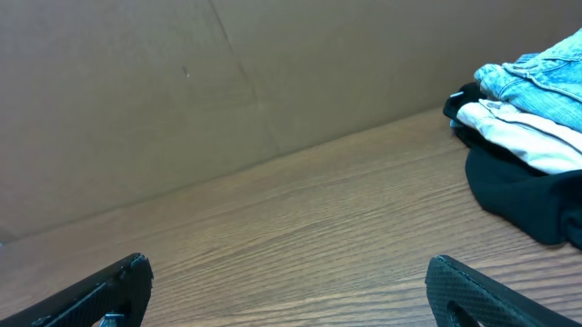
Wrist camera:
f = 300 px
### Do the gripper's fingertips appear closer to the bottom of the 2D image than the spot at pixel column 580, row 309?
no

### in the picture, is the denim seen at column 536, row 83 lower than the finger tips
no

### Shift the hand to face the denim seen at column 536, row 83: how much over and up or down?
302mm right, then 11mm up

